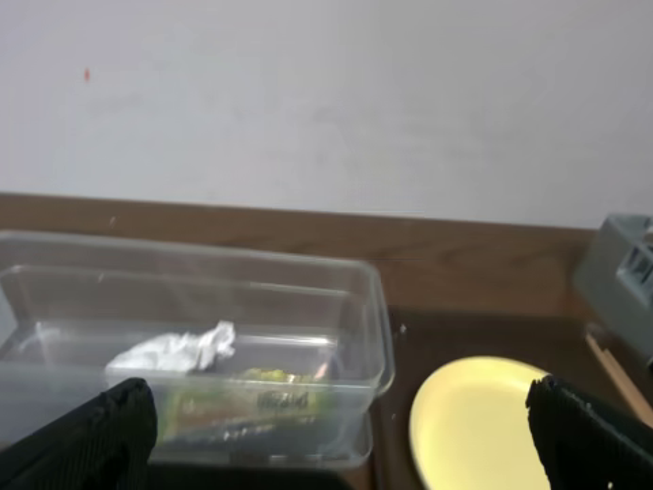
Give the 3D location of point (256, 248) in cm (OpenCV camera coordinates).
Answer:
(-8.7, 0.4, 55.5)

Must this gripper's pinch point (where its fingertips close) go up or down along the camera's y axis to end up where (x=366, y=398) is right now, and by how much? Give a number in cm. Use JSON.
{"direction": "down", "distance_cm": 6.6}

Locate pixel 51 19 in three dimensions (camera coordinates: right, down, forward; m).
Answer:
(-0.300, -0.245, 0.487)

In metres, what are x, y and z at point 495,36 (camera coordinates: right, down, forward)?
(0.207, -0.255, 0.530)

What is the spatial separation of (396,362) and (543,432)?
35.0cm

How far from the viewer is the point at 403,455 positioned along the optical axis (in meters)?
0.34

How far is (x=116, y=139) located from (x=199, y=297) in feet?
0.94

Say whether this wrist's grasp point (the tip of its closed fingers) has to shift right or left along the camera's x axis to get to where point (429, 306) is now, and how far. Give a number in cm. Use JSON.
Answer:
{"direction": "right", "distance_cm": 11.4}

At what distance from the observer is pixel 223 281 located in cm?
38.8

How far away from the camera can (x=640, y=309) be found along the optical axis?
46.3 centimetres

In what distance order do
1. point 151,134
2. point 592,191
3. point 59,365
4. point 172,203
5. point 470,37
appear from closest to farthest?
point 59,365 < point 470,37 < point 151,134 < point 172,203 < point 592,191

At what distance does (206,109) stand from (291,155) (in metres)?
0.12

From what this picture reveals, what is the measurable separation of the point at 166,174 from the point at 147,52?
153 millimetres

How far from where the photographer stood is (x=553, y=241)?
659mm

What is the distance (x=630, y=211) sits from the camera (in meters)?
0.69

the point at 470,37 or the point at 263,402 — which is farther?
the point at 470,37

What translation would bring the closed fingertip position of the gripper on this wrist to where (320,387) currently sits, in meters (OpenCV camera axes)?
(-0.006, 0.055, 0.181)

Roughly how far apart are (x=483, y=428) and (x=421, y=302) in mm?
163

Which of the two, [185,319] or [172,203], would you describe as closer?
[185,319]

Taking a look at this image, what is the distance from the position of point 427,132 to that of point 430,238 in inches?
5.77

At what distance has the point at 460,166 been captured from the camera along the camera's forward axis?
62.2 cm

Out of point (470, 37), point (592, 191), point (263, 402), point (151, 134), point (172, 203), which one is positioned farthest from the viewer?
point (592, 191)

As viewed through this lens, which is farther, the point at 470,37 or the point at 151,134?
the point at 151,134

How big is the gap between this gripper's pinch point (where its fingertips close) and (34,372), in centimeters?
24.6

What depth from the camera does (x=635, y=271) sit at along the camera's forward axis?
1.584 feet

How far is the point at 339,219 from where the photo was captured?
635mm

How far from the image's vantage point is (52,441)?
6.9 cm
